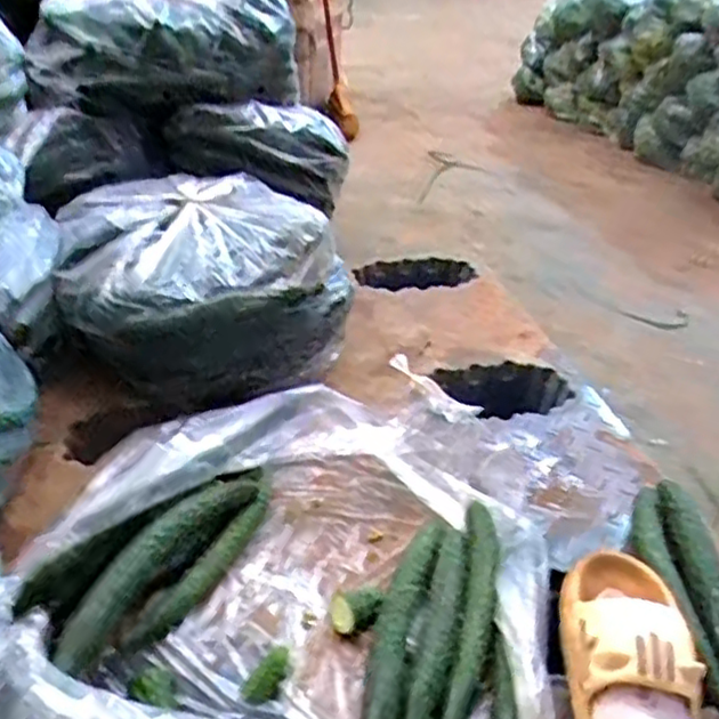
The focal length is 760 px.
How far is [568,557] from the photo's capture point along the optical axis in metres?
0.841

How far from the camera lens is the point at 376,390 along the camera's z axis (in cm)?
113.5

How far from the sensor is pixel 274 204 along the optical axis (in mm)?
1097

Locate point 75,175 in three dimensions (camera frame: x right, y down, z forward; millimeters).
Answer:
(-508, -330, 1361)

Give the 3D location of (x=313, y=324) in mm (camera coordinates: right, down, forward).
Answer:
(-66, -50, 1090)

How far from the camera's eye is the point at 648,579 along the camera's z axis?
2.326ft

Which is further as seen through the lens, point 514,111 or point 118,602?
point 514,111

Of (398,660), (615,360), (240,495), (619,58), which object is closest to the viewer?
(398,660)

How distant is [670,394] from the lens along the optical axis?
1.368 m

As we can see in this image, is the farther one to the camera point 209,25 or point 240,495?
point 209,25

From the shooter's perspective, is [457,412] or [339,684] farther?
[457,412]

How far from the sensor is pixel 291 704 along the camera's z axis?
67.9 cm

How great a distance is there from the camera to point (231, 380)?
1046 millimetres

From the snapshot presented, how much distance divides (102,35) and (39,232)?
0.383 meters

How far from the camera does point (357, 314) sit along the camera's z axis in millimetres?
1316

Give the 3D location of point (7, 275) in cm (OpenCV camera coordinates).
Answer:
(-48.7, -11.6, 105.0)

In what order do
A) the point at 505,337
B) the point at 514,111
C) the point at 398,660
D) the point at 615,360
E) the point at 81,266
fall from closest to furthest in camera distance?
the point at 398,660, the point at 81,266, the point at 505,337, the point at 615,360, the point at 514,111

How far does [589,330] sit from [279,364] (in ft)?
2.465

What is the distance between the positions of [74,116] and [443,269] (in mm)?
716

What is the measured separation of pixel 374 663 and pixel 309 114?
107.5 centimetres

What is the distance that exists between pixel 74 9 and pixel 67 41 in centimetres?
5.3

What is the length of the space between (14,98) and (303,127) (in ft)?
1.990

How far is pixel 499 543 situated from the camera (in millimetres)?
818
